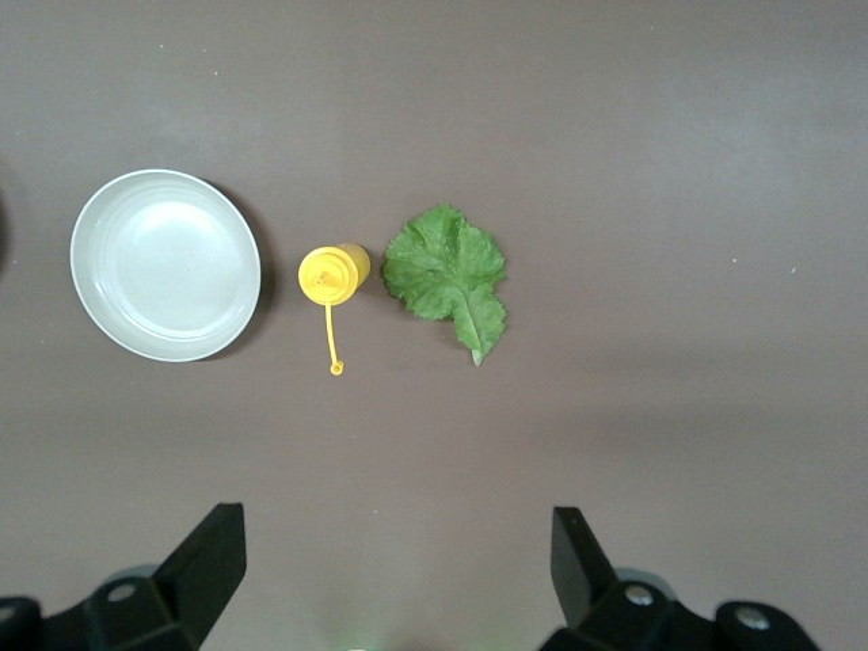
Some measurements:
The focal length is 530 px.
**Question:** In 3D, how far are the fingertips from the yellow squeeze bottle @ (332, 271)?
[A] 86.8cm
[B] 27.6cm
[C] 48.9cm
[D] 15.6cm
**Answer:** [B]

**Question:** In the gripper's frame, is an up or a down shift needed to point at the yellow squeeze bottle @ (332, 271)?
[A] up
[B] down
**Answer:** [A]

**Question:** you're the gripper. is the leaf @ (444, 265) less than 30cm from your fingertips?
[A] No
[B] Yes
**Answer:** [A]

